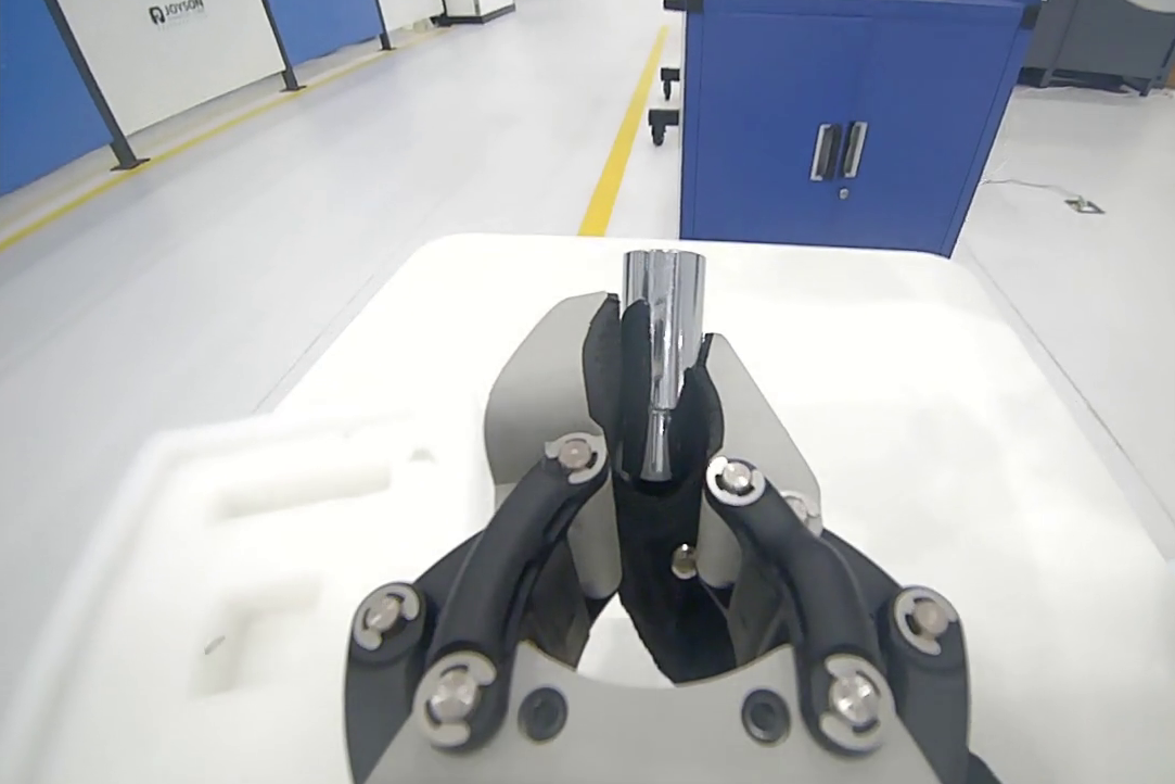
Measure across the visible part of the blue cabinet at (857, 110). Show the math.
Physical size ≈ 62.1 cm
Endpoints: (685, 100), (1000, 119)
Size in the image = √((1000 − 685)² + (119 − 100)²) = 316 px
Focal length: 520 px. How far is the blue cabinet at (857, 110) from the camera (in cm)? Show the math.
Depth = focal length × physical size / size in the image = 520 × 62.1 / 316 = 102.2 cm
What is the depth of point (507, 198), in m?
2.129
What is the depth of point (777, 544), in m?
0.078
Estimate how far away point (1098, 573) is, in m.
0.283
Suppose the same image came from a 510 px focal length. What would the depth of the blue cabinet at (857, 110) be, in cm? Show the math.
Depth = focal length × physical size / size in the image = 510 × 62.1 / 316 = 100.2 cm
